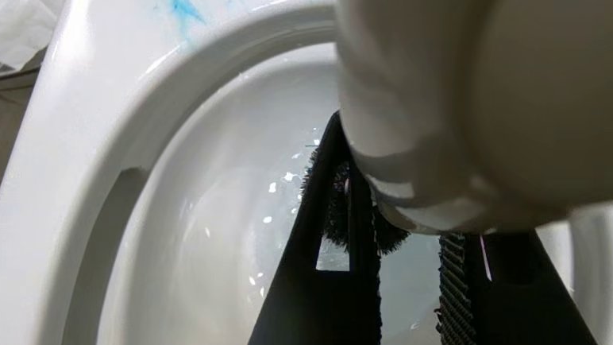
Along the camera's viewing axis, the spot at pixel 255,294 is 16.2 inches out.
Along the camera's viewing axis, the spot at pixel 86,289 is 12.2 inches out.
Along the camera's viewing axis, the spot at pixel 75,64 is 11.2 inches out.
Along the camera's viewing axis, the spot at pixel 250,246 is 16.1 inches out.
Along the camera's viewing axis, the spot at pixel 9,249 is 11.1 inches out.
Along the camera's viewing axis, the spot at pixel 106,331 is 13.3 inches out.
